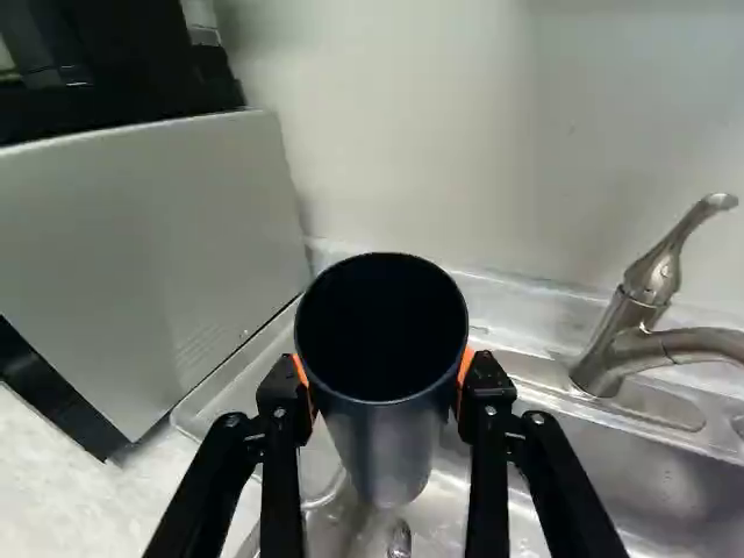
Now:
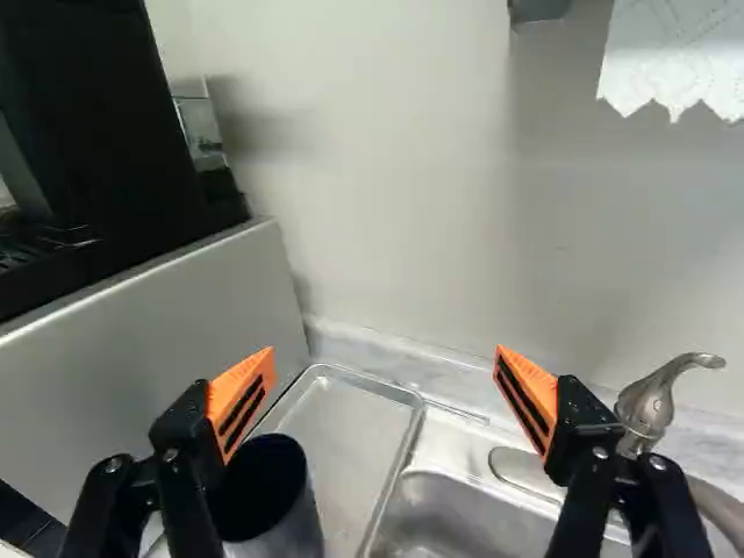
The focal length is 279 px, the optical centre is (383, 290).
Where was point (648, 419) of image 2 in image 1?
[654, 286]
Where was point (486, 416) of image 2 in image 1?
[486, 327]
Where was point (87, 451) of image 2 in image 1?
[84, 302]
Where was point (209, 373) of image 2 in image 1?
[209, 259]
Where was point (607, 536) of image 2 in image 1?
[606, 422]
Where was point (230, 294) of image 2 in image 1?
[228, 179]
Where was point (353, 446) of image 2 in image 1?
hidden
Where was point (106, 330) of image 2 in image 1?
[100, 175]
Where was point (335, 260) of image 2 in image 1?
[335, 170]
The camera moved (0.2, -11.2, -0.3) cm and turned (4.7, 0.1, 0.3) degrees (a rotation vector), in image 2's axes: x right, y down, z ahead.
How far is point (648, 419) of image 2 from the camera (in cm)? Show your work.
In image 1: (654, 286)
Lens distortion: small
With the camera's turn undone = (654, 286) rotated by (-4.7, -0.1, -0.3) degrees = (654, 307)
Disparity in y = 307 - 419 = -112 px
Pixels from centre = 307 - 290 = 17 px
Depth = (focal length * move down - pixels from centre * move ahead) / disparity = (279 * (-11.2) - 17 * (-0.3)) / (-112) = (-3124.8 - (-5.1)) / (-112) = -3119.7 / (-112) = 27.9 cm
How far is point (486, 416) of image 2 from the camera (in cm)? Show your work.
In image 1: (486, 327)
Lens distortion: small
With the camera's turn undone = (486, 327) rotated by (-4.7, -0.1, -0.3) degrees = (487, 350)
Disparity in y = 350 - 416 = -66 px
Pixels from centre = 350 - 290 = 60 px
Depth = (focal length * move down - pixels from centre * move ahead) / disparity = (279 * (-11.2) - 60 * (-0.3)) / (-66) = (-3124.8 - (-18)) / (-66) = -3106.8 / (-66) = 47.1 cm
